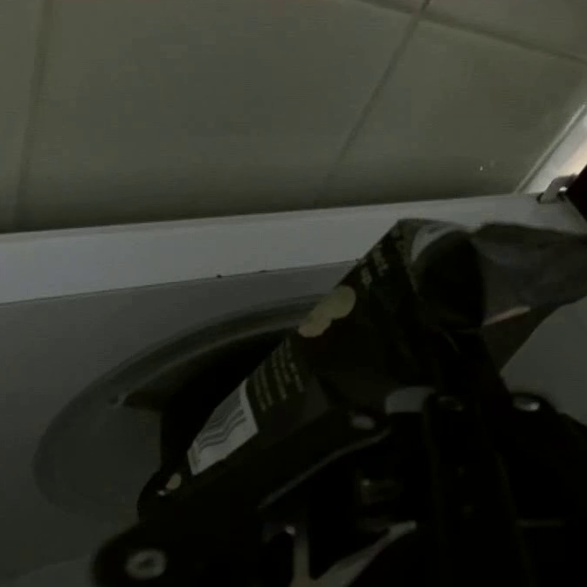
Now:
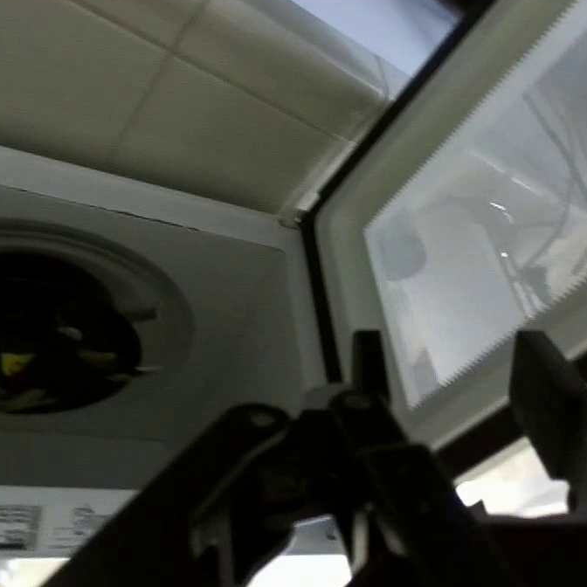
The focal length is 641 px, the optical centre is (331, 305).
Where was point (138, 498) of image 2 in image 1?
on the gripper
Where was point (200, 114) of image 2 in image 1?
[444, 91]
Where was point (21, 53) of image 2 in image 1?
[218, 82]
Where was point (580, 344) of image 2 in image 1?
out of view
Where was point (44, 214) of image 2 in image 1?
[282, 291]
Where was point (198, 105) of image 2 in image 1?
[444, 78]
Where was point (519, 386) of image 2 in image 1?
on the gripper
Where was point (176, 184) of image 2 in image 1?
[401, 191]
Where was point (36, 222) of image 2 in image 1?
[271, 303]
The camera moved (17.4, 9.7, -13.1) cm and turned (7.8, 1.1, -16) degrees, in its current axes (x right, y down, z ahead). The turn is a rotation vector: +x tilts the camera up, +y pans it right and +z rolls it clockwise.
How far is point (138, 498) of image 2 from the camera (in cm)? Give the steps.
Same point in image 1: it moves with the camera, so can't triangulate
Depth ~ 9.8 cm
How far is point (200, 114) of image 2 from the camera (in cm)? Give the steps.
Same point in image 1: (444, 91)
Lens distortion: small
With the camera's turn undone = (444, 91) rotated by (-7.8, -1.1, 16) degrees = (469, 220)
Parallax in x = 469 - 200 = 269 px
Pixels from centre = 469 - 331 = 138 px
Depth = (focal length * move right - pixels from centre * move ahead) / parallax = (641 * 17.4 - 138 * (-13.1)) / 269 = (11153.4 - (-1807.8)) / 269 = 12961.2 / 269 = 48.2 cm
